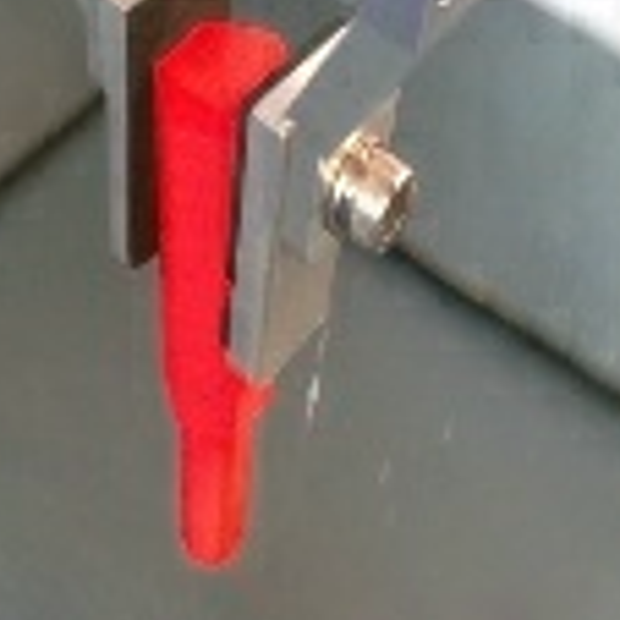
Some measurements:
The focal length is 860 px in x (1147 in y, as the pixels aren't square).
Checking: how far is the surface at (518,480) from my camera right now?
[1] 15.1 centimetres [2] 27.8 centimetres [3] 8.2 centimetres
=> 2
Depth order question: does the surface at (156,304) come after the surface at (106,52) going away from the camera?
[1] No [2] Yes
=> 2
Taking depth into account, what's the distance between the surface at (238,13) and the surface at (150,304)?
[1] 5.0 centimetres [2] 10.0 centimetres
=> 2
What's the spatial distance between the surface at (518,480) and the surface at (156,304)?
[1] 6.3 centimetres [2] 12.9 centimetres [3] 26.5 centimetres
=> 2
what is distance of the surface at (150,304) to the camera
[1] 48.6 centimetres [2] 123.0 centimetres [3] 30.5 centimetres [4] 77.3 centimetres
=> 3
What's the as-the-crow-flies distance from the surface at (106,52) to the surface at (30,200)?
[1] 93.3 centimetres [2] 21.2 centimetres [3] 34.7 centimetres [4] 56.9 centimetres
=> 2
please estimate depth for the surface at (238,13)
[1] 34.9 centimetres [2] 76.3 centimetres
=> 1
